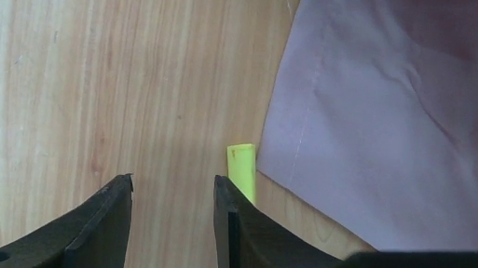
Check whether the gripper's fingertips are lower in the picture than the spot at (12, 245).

No.

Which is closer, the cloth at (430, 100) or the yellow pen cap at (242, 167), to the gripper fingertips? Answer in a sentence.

The yellow pen cap — that one's closer.

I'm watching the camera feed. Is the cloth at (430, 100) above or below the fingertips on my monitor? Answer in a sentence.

In the image, the cloth at (430, 100) is above the fingertips.

